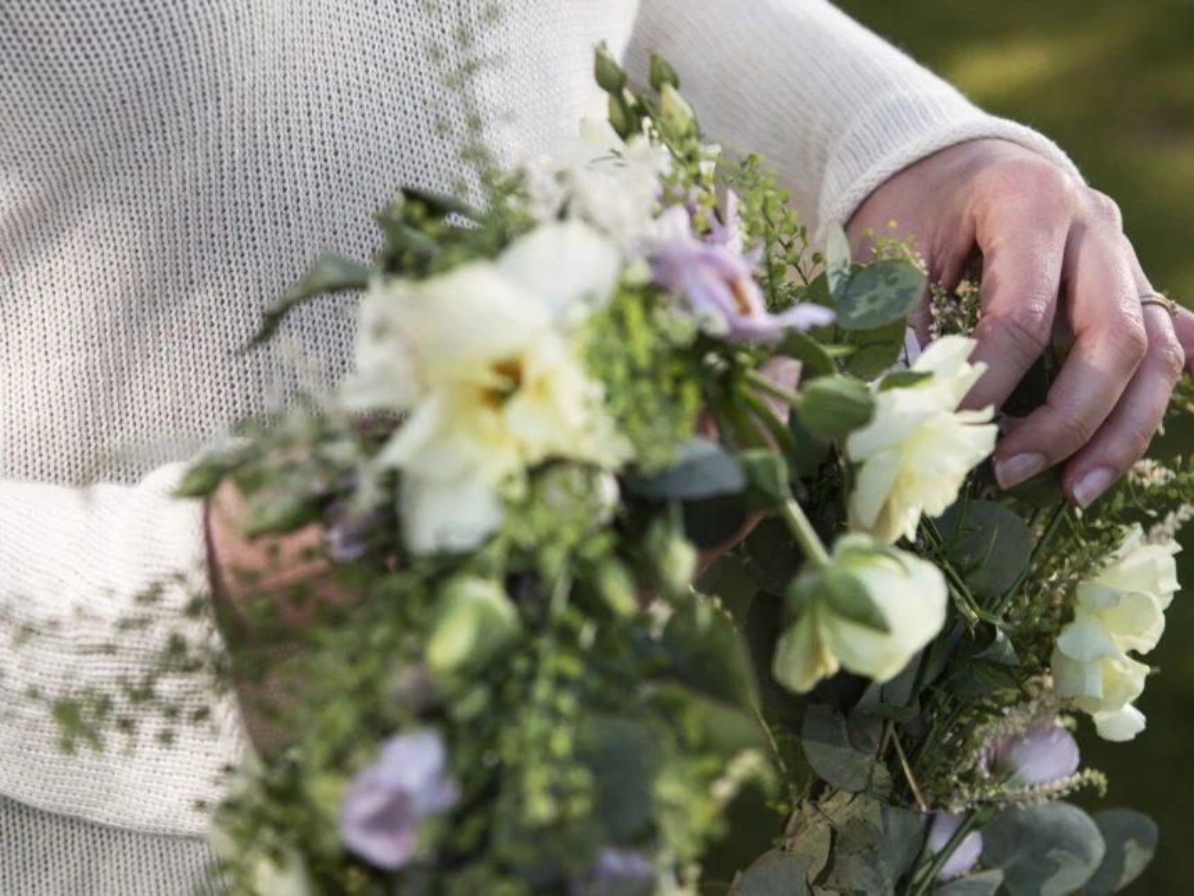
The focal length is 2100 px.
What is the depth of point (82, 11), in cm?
76.0
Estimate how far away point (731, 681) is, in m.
0.570
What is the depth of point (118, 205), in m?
0.791
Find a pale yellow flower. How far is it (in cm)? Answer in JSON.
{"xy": [486, 380], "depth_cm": 54.5}
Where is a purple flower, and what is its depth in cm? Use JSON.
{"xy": [721, 279], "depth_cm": 58.9}
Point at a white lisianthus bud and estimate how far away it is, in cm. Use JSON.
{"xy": [1117, 635], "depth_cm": 76.4}
